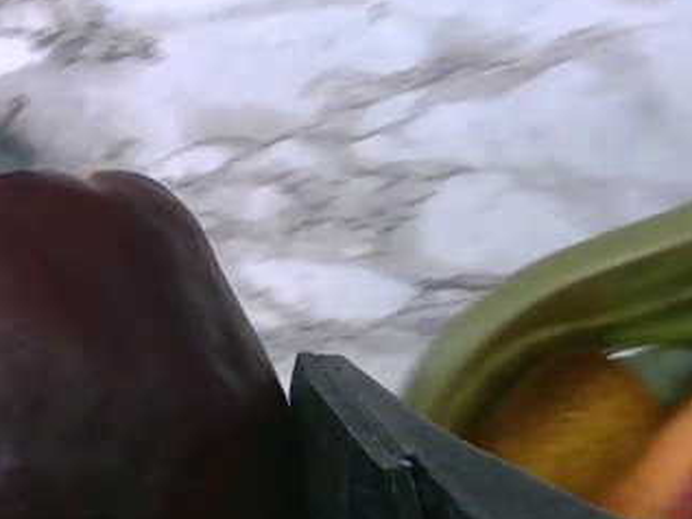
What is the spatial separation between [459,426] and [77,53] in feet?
0.899

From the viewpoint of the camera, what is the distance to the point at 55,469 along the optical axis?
0.107 meters

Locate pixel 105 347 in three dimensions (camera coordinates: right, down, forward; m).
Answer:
(-0.030, 0.011, 0.114)

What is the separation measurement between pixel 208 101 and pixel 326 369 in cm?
32.6

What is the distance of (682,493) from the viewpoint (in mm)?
342

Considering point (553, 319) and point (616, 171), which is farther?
point (616, 171)

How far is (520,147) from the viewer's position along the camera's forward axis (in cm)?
41.9

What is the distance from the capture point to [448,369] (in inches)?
9.58

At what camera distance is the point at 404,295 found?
41.7 centimetres

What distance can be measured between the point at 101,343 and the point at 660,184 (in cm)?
33.4

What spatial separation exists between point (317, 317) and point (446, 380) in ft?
0.592

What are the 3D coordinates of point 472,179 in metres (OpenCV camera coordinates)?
(0.050, -0.034, 0.420)

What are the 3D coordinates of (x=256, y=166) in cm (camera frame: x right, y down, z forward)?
(-4.2, -4.2, 43.4)

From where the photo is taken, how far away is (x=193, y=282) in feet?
0.426

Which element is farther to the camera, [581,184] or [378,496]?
[581,184]

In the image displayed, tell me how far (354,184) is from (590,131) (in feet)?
0.316

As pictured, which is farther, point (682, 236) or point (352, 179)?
point (352, 179)

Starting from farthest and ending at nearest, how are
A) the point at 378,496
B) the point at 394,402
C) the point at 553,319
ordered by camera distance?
the point at 553,319 > the point at 394,402 > the point at 378,496

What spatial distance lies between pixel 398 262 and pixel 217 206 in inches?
3.34

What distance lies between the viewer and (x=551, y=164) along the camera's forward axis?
1.366 ft

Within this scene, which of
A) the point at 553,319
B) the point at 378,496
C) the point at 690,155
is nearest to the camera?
the point at 378,496

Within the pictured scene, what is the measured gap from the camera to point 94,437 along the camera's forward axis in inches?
4.31

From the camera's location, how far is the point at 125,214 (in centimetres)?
12.8
